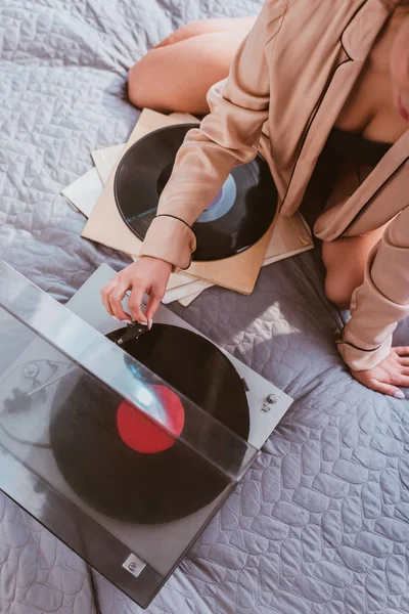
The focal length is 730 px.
[request] What's the z-distance of the black vinyl record at [161, 470] from the camera?
[reply] 100.5 centimeters
[request] What's the depth to the cardboard record sleeve at [131, 245]?
[reply] 132.3 centimeters
[request] camera to the beige fabric sleeve cuff at [170, 242] distance pls
[reply] 116.4 centimeters
[request] From where the camera stands, is point [275, 384] or point [114, 427] closer?
[reply] point [114, 427]
[request] Estimate the camera's range to point [361, 213].
[reply] 121.4 centimeters
[request] Estimate depth: point [385, 275].
[reply] 115.1 centimeters
[request] If you measured straight from the cardboard record sleeve at [131, 245] to point [114, 427] with a ruler, what would you get?
[reply] 41.4 centimeters
[request] how far away is the black vinyl record at [161, 470] from the beige fabric sleeve cuff at [170, 242]
[reply] 36.4 centimeters
